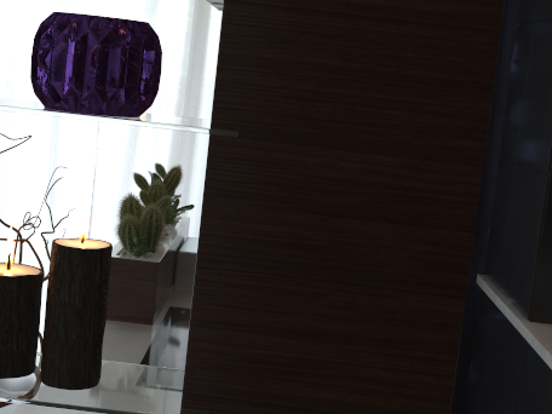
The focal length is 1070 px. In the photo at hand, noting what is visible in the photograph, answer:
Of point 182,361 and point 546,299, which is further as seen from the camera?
point 546,299

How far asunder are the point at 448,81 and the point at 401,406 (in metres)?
0.33

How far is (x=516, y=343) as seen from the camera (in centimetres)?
425

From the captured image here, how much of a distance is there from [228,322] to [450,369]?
231 mm

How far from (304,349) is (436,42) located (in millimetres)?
335

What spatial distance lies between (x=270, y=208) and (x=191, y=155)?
407 centimetres

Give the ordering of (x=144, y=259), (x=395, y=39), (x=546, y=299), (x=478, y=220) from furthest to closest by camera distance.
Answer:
(x=478, y=220) → (x=546, y=299) → (x=144, y=259) → (x=395, y=39)

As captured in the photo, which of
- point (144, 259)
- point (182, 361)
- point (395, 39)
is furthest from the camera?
point (144, 259)

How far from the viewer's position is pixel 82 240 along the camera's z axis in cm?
113

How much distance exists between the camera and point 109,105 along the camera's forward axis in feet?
3.46

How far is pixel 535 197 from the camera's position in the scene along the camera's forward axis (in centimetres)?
418

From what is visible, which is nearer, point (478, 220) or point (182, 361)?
point (182, 361)

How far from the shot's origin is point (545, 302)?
4.10 metres

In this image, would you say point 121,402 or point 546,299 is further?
point 546,299

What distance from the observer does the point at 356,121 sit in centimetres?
106

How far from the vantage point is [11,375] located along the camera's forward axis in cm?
113

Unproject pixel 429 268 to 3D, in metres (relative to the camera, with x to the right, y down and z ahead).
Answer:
(0.15, 0.06, 1.08)

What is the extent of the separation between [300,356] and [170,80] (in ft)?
13.4

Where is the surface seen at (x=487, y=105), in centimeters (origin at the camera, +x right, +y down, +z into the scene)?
(21, -10, 106)

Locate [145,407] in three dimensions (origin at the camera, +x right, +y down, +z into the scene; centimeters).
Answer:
(-13, 20, 110)

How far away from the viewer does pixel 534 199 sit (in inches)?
165

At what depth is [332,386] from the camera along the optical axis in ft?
3.61

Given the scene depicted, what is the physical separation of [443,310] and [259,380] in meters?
0.20
